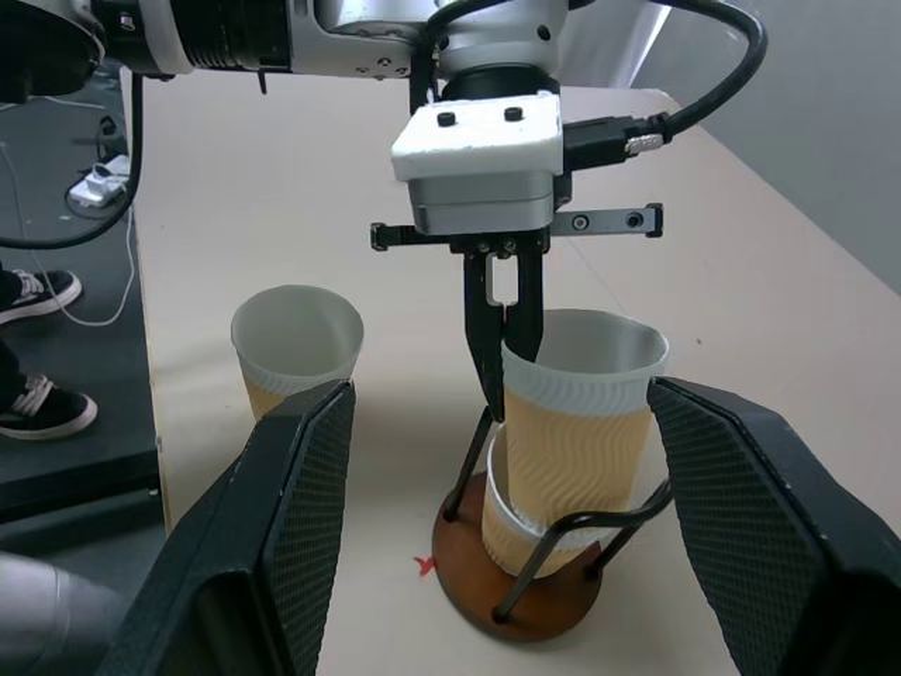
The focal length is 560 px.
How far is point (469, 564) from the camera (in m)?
0.323
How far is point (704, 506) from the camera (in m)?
0.083
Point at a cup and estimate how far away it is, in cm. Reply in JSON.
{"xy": [577, 409], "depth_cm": 21.3}
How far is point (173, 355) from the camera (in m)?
0.384
